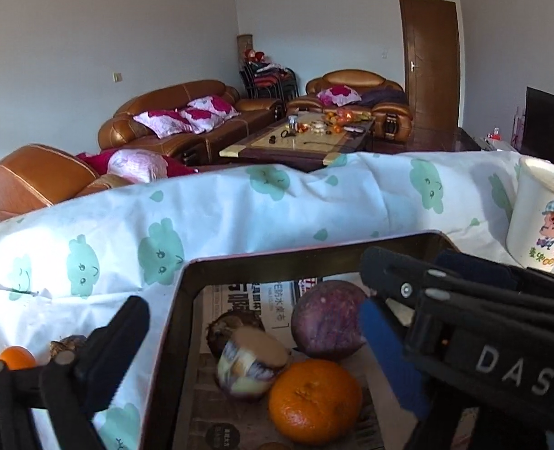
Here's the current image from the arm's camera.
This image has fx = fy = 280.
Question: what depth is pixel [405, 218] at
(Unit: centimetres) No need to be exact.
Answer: 26

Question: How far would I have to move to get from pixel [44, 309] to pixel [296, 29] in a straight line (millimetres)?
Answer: 4598

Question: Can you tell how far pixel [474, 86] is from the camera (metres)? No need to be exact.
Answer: 2.80

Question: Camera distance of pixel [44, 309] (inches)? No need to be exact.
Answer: 8

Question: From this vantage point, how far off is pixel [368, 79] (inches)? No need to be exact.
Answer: 131

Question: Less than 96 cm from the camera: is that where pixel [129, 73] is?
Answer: no

